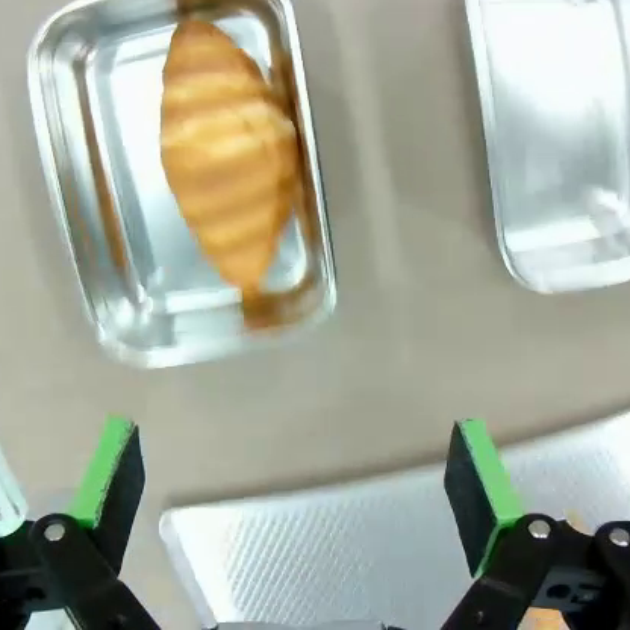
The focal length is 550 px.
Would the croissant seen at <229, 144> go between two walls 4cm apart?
No.
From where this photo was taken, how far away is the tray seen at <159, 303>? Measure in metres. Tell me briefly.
In this image, the depth of the tray seen at <159, 303> is roughly 0.317m.
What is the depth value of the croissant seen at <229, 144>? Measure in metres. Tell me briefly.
The depth of the croissant seen at <229, 144> is 0.251m.
